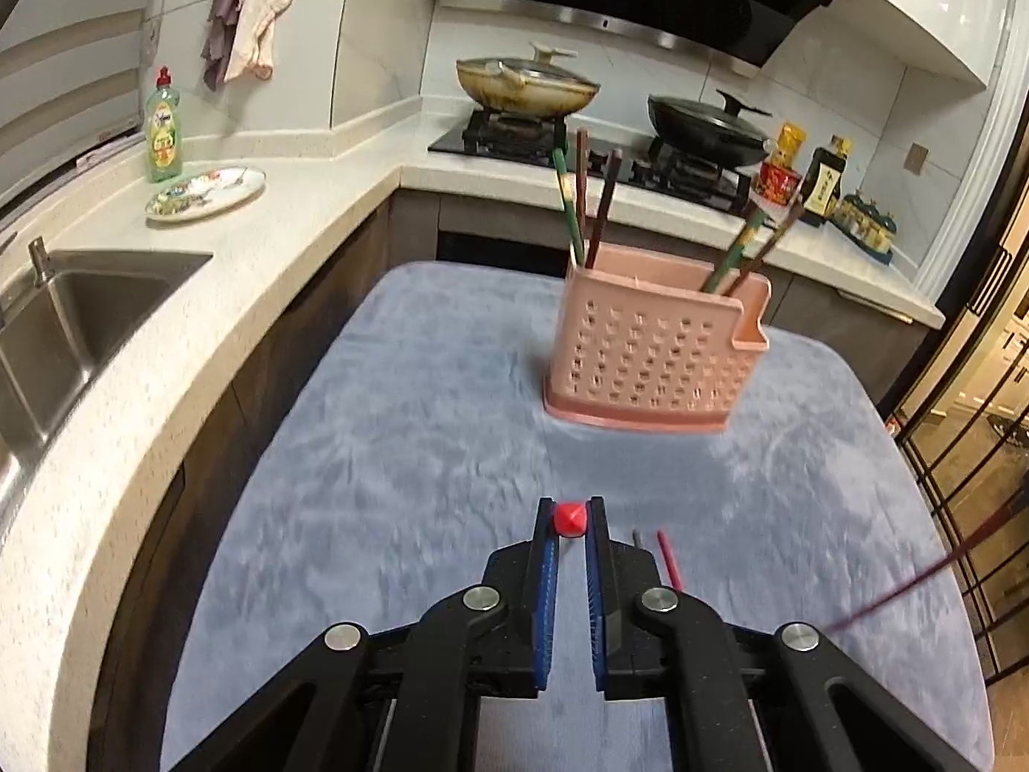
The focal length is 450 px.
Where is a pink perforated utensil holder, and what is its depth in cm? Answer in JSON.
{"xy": [649, 354], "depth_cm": 36.3}
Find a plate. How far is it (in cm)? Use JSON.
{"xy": [206, 194], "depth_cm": 45.8}
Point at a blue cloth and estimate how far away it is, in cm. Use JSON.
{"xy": [415, 457], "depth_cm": 34.2}
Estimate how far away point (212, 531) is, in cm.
30.6
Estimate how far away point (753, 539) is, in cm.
34.6
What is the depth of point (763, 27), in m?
0.801
